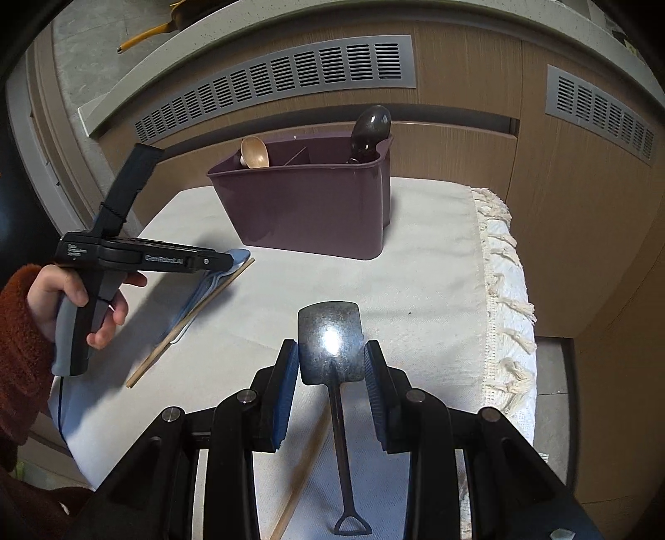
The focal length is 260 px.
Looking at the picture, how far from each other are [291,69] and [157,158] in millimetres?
247

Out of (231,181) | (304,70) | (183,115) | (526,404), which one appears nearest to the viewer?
(526,404)

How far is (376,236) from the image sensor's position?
0.236 metres

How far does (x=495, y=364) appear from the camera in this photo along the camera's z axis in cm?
15.6

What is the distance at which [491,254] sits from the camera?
0.733ft

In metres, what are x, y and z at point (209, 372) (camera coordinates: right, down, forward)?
(-0.107, 0.079, 0.197)

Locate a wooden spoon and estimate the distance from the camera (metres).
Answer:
[256, 152], 0.261 metres

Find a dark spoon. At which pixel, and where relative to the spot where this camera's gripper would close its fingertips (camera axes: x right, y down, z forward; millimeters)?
[370, 125], offset (35, -183, 76)

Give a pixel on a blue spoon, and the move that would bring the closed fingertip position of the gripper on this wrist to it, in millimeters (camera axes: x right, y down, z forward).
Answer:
[239,256], offset (-106, -67, 150)

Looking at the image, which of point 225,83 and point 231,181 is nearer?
point 231,181

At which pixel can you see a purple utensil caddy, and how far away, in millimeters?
(308, 208), 228 millimeters

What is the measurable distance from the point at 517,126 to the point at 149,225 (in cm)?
66.8

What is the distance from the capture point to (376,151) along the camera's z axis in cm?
19.3

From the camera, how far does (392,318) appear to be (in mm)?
204

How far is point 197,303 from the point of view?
0.252 m

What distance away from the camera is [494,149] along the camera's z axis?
27.5cm

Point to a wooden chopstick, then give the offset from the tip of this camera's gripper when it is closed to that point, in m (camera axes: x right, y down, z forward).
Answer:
(189,317), offset (-0.152, 0.001, 0.111)

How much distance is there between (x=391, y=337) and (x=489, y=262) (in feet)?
0.419

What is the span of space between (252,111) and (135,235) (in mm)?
588

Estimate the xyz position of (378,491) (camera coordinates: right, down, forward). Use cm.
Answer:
(2.9, 13.2, 12.0)

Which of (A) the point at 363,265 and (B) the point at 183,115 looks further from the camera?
(B) the point at 183,115

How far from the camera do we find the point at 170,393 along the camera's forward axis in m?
0.185

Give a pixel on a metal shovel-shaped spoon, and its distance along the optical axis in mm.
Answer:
(331, 345), 124 mm
